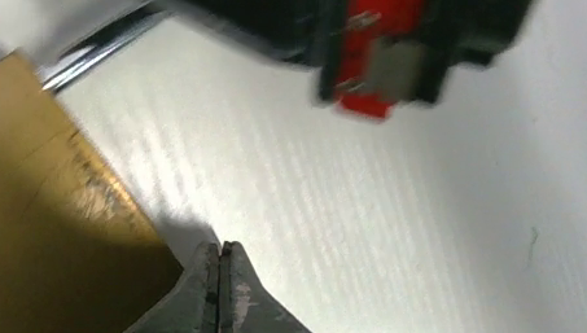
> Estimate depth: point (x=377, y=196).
It's 180 mm away.
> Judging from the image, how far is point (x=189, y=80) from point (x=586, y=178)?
About 172 mm, straight-line.
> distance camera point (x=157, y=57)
It's about 138 mm away.
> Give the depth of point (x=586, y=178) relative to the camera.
I'd estimate 236 mm.
